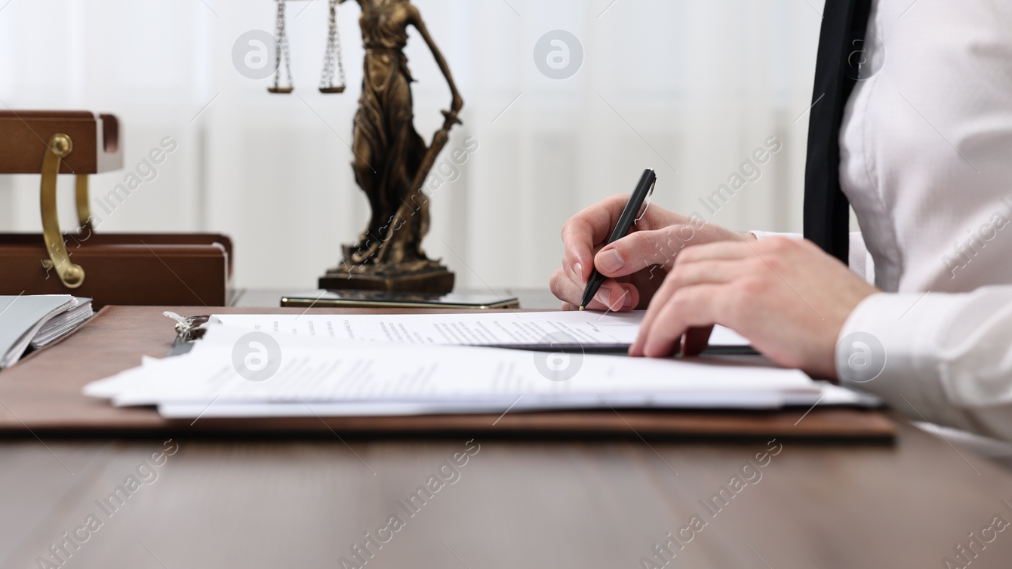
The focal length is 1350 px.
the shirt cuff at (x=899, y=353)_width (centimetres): 7.7
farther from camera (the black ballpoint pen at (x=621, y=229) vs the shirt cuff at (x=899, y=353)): black ballpoint pen
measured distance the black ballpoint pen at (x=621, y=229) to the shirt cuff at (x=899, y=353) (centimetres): 29.3
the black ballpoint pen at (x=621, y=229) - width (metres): 0.011
